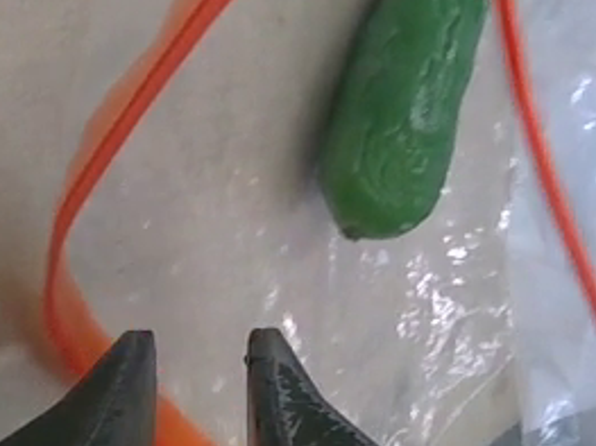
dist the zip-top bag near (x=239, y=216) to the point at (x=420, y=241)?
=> roughly 8.3 cm
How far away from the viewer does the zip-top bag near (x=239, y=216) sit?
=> Approximately 19.6 cm.
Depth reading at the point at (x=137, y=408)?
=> It's 12.9 cm away.
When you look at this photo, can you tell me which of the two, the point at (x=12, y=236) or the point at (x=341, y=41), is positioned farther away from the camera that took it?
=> The point at (x=341, y=41) is further away.
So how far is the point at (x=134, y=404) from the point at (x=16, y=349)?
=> Around 3.9 cm.
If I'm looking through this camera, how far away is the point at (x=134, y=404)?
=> 12.7 cm or so.
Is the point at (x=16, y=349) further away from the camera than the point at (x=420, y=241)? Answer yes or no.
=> no
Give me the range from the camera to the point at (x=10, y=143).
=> That's 14.5 cm.
